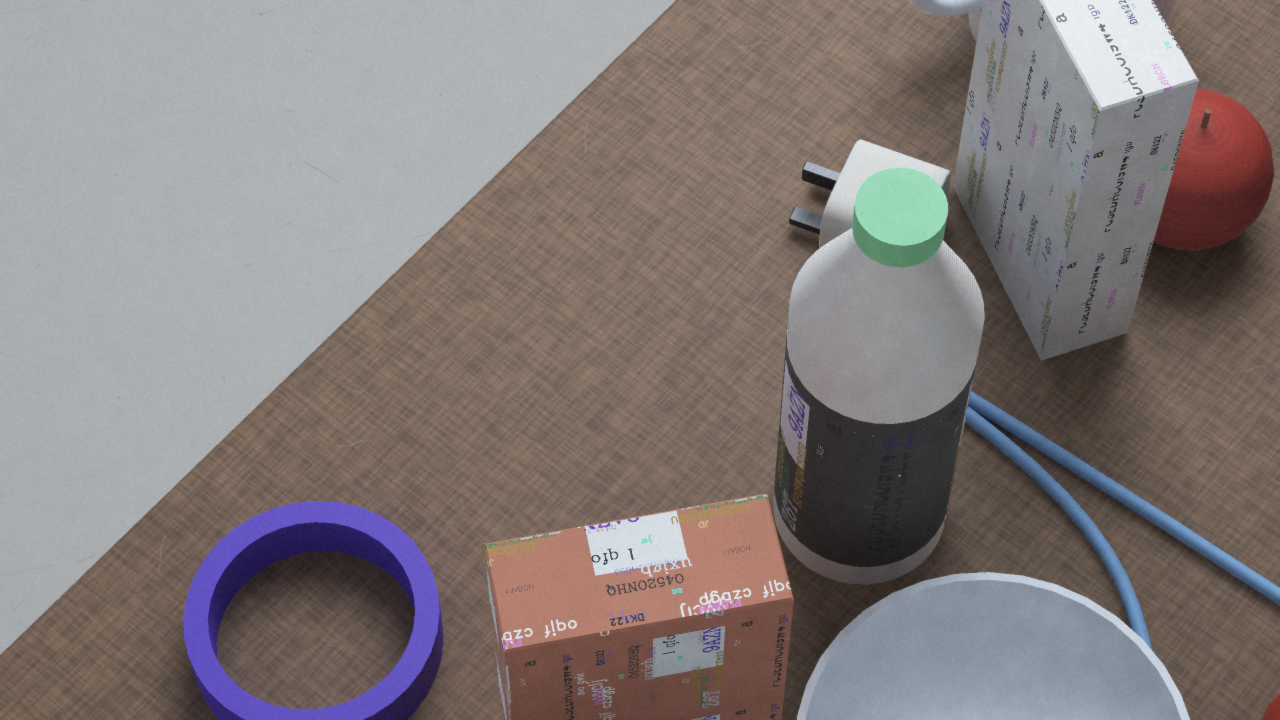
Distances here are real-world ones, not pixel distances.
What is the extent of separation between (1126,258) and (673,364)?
0.182 meters

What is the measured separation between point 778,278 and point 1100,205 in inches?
6.24

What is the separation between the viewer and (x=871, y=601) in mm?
1062

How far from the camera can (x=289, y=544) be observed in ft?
3.491

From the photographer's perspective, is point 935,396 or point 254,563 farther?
point 254,563

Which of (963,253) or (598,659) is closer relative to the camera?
(598,659)

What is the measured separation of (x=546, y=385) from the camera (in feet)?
3.643

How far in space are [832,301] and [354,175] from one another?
1.401 m

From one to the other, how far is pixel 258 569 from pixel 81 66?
1366 millimetres

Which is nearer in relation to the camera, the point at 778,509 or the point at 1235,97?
the point at 778,509

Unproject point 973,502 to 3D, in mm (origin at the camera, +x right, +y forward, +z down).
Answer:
(128, 1083, 55)

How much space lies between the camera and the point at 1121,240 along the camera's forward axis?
1054 millimetres

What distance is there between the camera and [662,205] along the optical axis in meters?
1.154

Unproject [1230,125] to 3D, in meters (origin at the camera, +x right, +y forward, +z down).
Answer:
(0.231, 1.102, -0.092)

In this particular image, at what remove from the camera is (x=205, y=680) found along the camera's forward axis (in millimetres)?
1020

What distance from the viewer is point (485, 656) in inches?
41.37

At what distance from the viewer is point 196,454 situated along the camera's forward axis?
7.104 ft
